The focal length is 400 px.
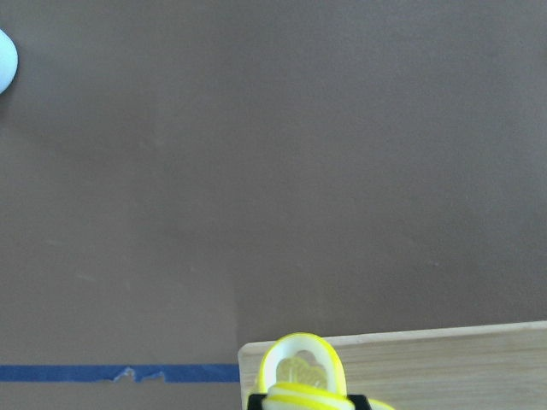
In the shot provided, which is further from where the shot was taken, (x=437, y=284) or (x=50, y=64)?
(x=50, y=64)

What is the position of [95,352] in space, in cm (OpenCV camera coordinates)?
(-11.1, 9.2, 24.5)

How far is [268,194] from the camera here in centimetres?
24.4

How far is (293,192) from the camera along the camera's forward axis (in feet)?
0.794

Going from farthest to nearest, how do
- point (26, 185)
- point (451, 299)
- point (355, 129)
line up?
1. point (26, 185)
2. point (355, 129)
3. point (451, 299)

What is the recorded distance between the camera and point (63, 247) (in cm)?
26.1

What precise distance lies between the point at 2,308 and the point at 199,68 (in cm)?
20.7

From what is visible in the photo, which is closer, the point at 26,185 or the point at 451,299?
the point at 451,299

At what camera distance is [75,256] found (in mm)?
258

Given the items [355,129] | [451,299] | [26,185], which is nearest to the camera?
[451,299]

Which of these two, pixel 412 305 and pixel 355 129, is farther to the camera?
pixel 355 129

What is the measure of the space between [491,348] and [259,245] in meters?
0.133

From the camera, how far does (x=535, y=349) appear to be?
0.634 feet

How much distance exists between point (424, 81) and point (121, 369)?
10.01 inches

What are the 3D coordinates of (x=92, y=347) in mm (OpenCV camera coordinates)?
(-113, 89, 246)

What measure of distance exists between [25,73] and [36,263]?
141mm

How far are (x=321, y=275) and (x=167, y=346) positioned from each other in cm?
10.3

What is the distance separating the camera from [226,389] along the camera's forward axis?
22.8 cm

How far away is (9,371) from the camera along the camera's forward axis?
252 millimetres

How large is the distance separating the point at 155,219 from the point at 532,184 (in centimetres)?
22.5

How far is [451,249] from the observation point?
0.222 metres

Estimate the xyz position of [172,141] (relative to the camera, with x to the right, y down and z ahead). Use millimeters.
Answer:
(-68, -41, 261)

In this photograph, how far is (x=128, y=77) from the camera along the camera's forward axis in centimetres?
27.4
